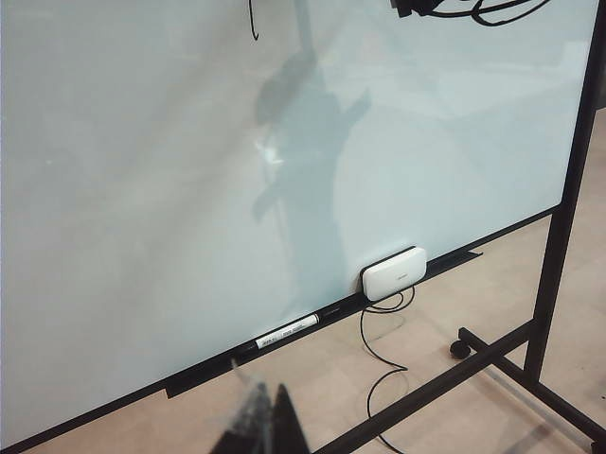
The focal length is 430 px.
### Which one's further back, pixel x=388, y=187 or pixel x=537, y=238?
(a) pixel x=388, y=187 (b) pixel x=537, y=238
b

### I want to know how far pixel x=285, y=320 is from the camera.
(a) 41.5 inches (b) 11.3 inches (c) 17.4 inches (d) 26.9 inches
d

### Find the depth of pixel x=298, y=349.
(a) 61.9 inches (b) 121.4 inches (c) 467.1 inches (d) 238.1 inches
a

